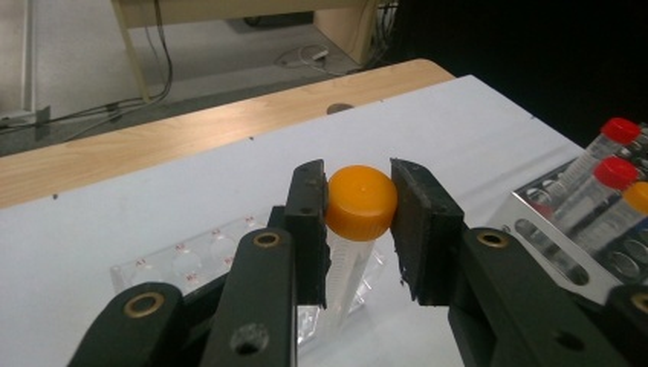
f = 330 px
Need to know how much deeper the point at [381, 297] is than the point at [502, 254].
about 8.4 inches

Need to know how much deeper the point at [66, 124] is than the point at [392, 69].
about 31.0 inches

Need to know how much deeper the point at [190, 66] is than the point at [112, 113].
about 12.7 inches

Report the depth value at the point at [393, 104].
about 18.7 inches

Let me check the distance from the point at [66, 124] to the point at [392, 69].
about 56.4 inches

